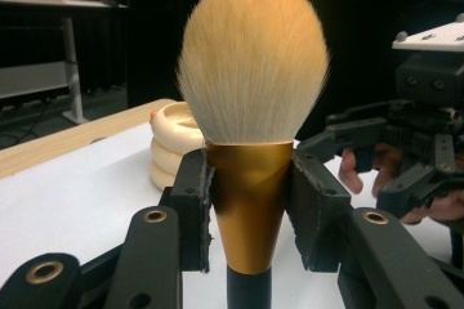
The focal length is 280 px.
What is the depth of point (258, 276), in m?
0.092
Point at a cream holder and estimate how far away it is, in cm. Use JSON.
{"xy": [178, 138], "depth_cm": 31.3}
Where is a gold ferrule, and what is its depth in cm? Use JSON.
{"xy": [250, 165], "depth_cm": 8.4}
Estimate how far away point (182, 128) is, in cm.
31.4
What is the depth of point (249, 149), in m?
0.083
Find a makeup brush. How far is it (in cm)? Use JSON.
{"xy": [254, 57], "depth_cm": 7.6}
